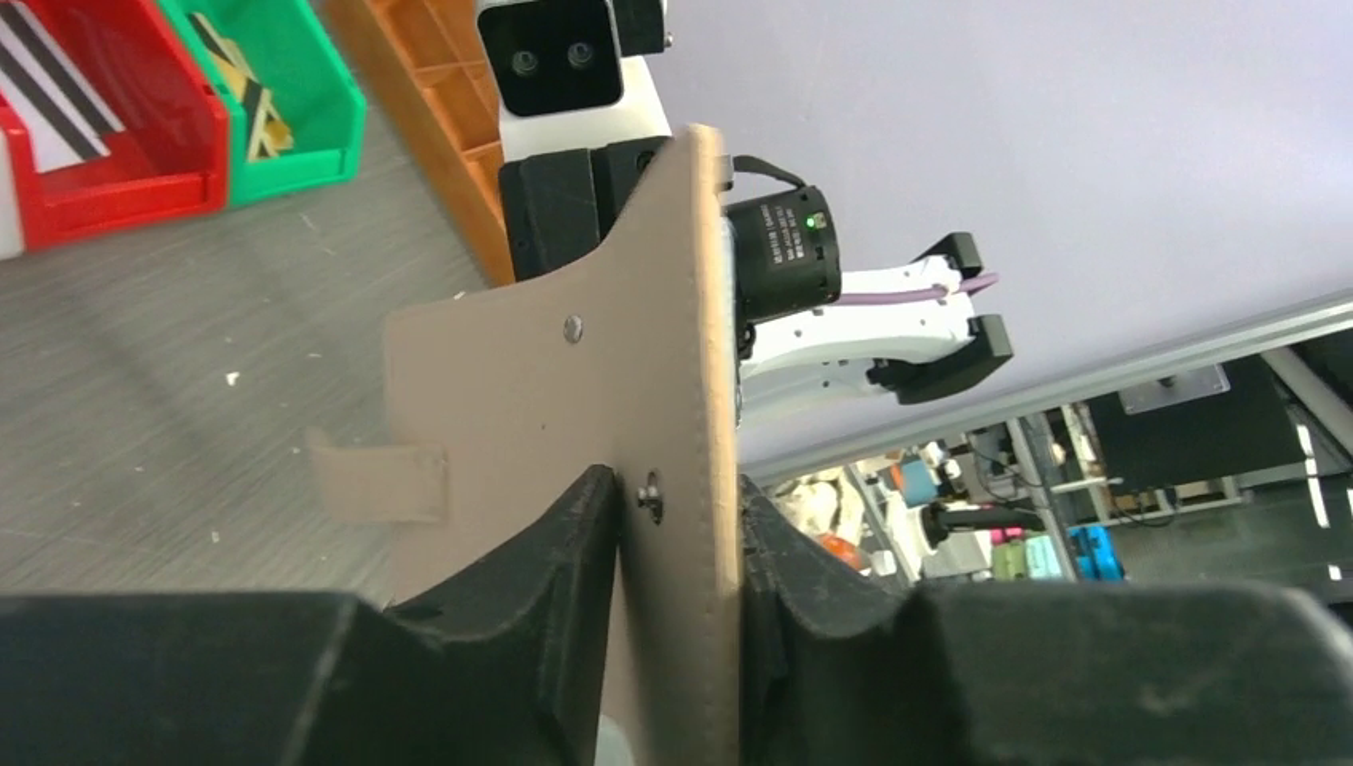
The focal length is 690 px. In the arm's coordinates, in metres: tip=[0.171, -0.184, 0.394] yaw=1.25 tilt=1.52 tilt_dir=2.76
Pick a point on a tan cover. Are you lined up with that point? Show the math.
Tan cover: at (538, 406)
Where the gripper would land if lowered straight down: (25, 690)
Gap right in the picture ≈ -0.011 m (measured parallel to the ground, though from here the point appears right of the landing spot)
Gap up in the picture ≈ 0.023 m
Picture right, in the arm's axes = (cos(yaw), sin(yaw)) = (cos(1.25), sin(1.25)) = (0.315, 0.949)
Picture up, in the arm's axes = (-sin(yaw), cos(yaw)) = (-0.949, 0.315)
Move = gap right × picture right + gap up × picture up = -0.011 × (0.315, 0.949) + 0.023 × (-0.949, 0.315) = (-0.025, -0.003) m
Target = tip + move = (0.171, -0.184) + (-0.025, -0.003) = (0.146, -0.187) m
Length of the move = √((-0.025)² + (-0.003)²) = 0.025 m
Lined up (within 0.02 m)? 0.025 ≥ 0.02, so no
